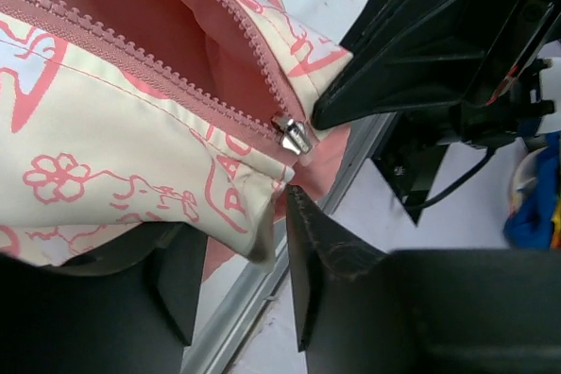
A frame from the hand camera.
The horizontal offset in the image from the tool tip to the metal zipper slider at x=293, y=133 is 2 cm to the right.
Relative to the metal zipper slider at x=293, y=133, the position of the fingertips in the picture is lower.
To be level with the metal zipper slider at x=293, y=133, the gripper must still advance 1 cm.
